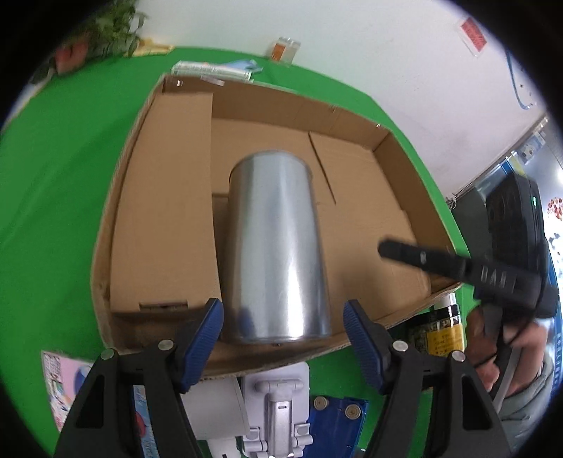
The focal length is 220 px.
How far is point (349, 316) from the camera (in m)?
0.10
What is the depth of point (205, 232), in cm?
14.8
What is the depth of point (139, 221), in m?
0.13
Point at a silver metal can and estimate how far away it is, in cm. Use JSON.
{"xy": [272, 282], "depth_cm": 13.1}
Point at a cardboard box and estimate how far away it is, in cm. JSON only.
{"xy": [163, 226], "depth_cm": 13.9}
